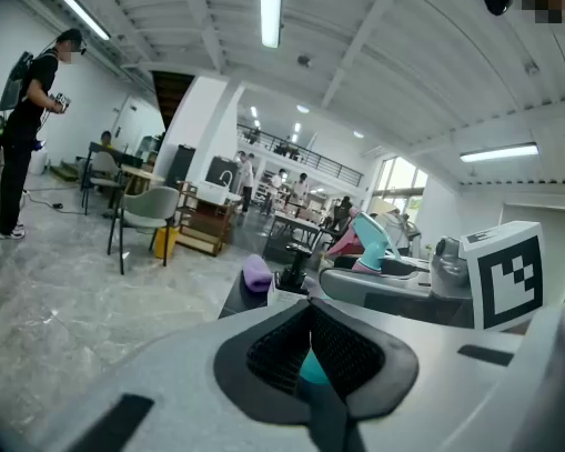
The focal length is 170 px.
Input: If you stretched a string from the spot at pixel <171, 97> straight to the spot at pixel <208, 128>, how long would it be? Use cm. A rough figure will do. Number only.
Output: 200
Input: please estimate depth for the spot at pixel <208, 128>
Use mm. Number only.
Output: 2392
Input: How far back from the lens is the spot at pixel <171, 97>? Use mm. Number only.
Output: 2940
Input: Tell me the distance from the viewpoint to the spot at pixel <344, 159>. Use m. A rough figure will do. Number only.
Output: 4.46
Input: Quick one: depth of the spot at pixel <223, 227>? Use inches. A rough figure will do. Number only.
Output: 88
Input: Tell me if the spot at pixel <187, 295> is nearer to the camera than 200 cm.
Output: yes
